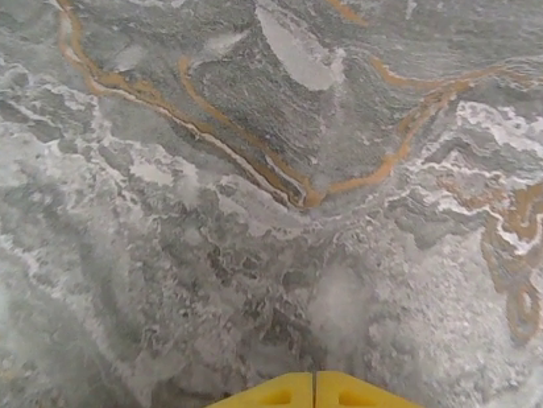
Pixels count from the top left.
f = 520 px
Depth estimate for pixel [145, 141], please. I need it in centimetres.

approximately 13 cm

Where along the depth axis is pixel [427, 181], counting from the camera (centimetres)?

approximately 14 cm

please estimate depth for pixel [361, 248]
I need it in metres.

approximately 0.14 m

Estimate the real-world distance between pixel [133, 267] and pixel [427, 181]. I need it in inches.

approximately 3 in

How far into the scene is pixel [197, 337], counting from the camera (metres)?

approximately 0.14 m

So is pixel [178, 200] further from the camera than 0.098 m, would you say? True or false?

true

